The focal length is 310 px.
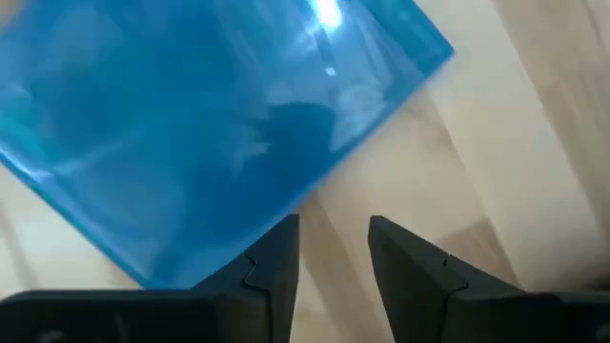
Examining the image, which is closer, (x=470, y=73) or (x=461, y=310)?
(x=461, y=310)

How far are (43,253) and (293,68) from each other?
0.152 meters

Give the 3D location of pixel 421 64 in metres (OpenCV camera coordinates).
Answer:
(0.053, -0.050, 0.143)

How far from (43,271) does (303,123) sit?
0.145 meters

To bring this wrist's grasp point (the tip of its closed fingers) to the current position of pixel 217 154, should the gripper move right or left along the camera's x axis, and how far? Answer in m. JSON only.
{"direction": "left", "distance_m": 0.054}

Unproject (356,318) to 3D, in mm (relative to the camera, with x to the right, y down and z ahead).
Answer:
(23, 67, 144)

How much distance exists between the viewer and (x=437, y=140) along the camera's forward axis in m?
0.140

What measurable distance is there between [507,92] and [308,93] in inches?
3.52

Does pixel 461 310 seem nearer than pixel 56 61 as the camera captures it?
Yes

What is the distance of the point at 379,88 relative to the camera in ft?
0.482

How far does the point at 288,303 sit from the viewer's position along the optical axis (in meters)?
0.082

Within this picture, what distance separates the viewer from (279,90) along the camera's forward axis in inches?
5.84

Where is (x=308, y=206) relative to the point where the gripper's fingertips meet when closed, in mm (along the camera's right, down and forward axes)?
(-10, -3, 39)

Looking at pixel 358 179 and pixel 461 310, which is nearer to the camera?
pixel 461 310

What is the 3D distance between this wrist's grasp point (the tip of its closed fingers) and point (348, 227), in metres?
0.036

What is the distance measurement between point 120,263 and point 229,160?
2.99 inches

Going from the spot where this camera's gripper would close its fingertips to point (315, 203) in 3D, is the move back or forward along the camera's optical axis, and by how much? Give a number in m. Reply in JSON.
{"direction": "forward", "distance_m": 0.038}

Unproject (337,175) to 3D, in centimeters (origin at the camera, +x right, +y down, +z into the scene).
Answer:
(1.5, 0.1, 14.8)

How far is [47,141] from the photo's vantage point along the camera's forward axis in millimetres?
149

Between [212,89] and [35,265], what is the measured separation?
12.1 centimetres

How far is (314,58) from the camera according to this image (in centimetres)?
14.7

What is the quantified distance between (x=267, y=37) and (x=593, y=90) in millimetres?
146

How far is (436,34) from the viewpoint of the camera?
13.9 cm

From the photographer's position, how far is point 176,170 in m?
0.152

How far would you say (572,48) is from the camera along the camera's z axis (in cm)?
13.3
